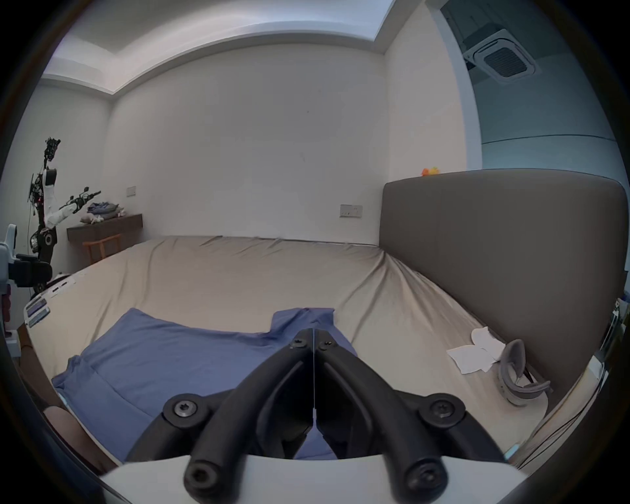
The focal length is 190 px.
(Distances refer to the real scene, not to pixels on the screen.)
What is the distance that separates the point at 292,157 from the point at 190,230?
3.464 feet

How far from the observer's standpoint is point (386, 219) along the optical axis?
1.279 meters

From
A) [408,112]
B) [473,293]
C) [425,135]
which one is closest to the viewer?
[473,293]

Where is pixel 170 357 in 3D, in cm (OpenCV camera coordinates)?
(-32.7, 23.7, 29.2)

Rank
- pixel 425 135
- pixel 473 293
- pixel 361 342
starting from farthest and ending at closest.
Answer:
pixel 425 135, pixel 473 293, pixel 361 342

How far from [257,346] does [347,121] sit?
1542 mm

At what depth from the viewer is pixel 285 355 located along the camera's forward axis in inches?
2.94

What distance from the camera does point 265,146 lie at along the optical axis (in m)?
1.247

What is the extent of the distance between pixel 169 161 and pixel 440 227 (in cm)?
204.0

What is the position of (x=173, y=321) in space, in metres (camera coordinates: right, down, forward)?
(-0.407, 0.198, 0.410)

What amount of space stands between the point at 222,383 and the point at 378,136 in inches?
65.90

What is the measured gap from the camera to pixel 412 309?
546 mm

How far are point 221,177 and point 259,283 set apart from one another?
1061mm

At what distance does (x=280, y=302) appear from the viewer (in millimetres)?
583

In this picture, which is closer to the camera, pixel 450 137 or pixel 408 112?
pixel 450 137

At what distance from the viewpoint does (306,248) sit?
49.07 inches

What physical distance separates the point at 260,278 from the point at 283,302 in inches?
8.35

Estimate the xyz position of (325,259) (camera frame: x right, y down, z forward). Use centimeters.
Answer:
(5.5, 4.1, 102.6)

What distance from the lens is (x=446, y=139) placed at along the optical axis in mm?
635

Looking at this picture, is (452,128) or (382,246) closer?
(452,128)

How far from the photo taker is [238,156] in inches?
49.29

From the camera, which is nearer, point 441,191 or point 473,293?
point 473,293

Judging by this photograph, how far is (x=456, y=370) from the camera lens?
28.3 centimetres
